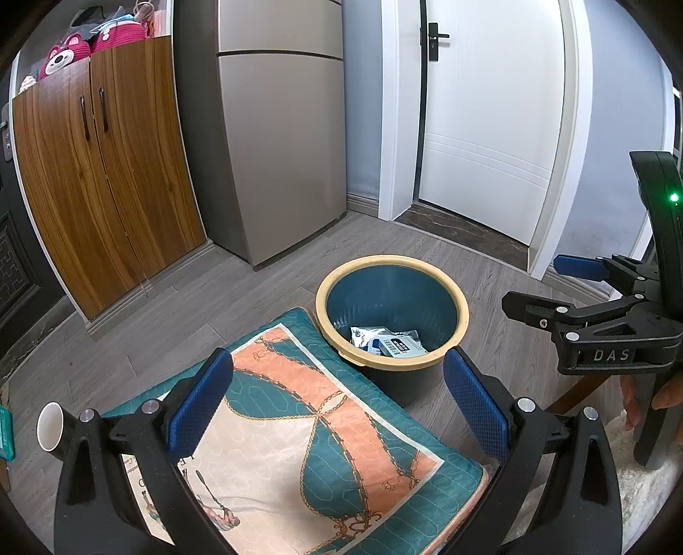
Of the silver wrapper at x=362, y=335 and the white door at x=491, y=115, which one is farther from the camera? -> white door
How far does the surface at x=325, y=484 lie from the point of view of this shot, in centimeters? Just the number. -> 23.9
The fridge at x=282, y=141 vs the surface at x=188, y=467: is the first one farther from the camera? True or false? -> true
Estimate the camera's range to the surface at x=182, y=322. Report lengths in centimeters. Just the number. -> 74.8
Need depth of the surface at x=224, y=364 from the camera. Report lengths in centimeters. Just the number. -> 10.4
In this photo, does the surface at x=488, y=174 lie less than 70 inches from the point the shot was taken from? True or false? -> true
